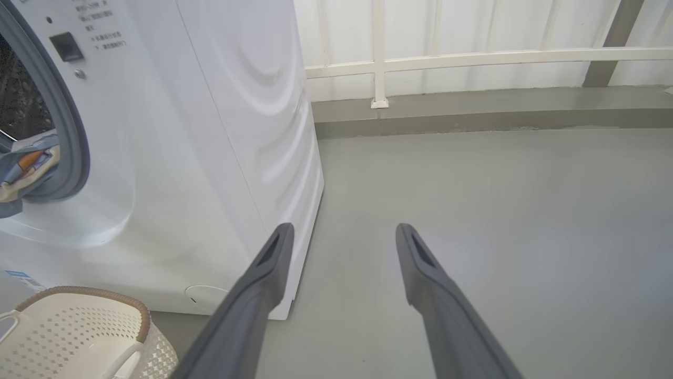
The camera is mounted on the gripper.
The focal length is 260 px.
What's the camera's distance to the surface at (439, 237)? 57.7 centimetres from the camera.
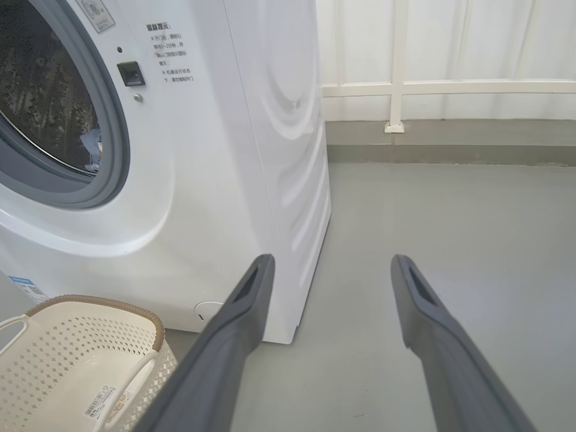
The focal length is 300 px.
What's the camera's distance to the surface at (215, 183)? 33.4 centimetres from the camera.
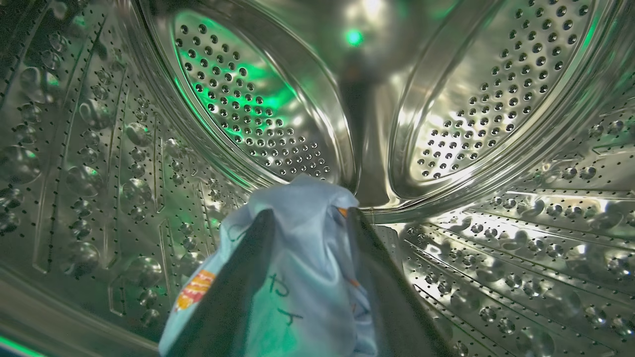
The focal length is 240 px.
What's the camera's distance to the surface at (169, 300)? 21.3 centimetres from the camera.
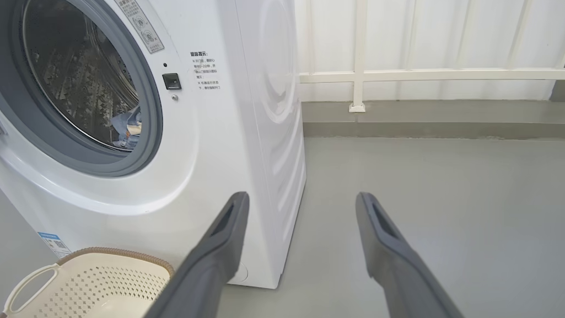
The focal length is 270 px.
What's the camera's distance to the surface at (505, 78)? 100.2 centimetres from the camera.
